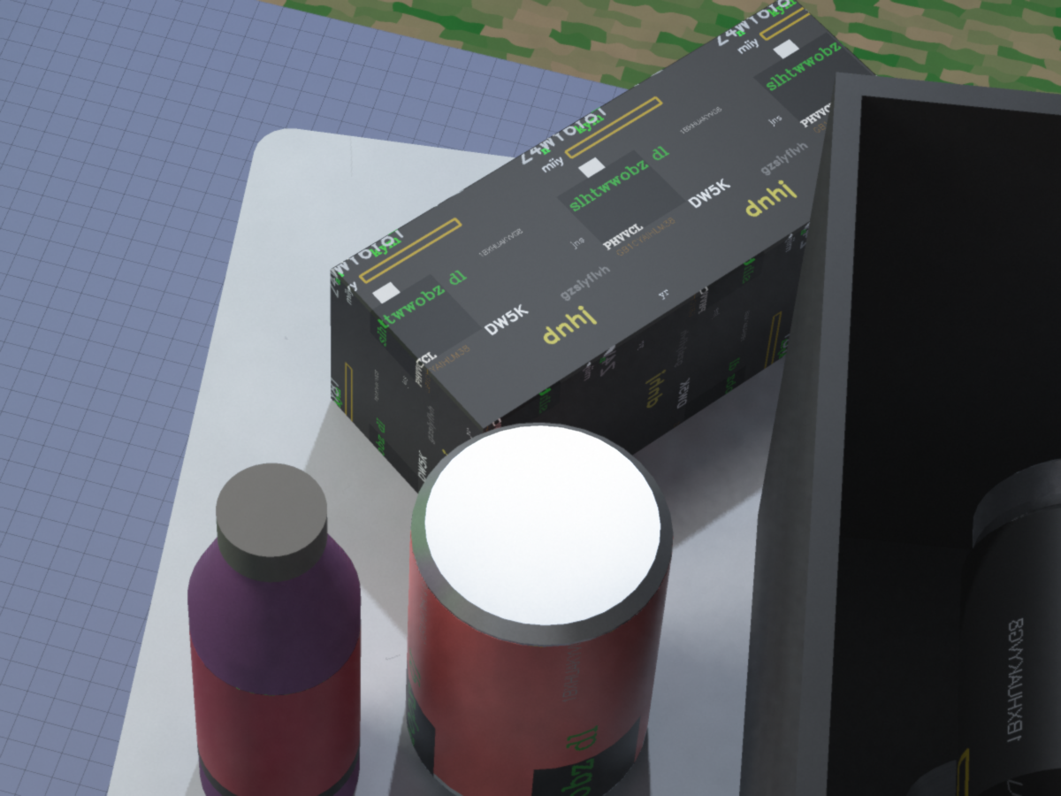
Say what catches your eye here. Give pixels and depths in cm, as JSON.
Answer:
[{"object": "can", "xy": [535, 612], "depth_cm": 98.3}, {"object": "bottle", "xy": [275, 643], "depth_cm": 97.6}]

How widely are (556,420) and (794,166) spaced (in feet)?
0.377

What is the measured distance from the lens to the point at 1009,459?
1084 mm

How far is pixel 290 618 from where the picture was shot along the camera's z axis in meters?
0.972

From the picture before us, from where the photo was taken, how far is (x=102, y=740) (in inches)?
42.50

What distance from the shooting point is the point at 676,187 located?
111.8 cm

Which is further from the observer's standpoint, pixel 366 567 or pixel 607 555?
pixel 366 567

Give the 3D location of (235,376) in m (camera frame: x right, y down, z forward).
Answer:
(-0.096, -0.007, 1.157)

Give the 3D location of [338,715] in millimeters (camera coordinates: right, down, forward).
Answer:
(-55, 91, 1019)

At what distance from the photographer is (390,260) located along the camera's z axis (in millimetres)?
1097

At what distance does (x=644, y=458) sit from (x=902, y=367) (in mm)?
123

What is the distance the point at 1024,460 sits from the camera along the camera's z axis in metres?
1.084

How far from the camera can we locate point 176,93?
1.223 meters

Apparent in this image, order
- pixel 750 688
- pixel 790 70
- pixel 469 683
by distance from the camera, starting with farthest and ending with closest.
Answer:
1. pixel 790 70
2. pixel 750 688
3. pixel 469 683

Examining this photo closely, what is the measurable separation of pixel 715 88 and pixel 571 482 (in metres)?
0.188

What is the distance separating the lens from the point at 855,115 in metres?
0.946

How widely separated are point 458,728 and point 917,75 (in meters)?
1.191

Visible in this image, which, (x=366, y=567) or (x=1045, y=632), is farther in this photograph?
(x=366, y=567)
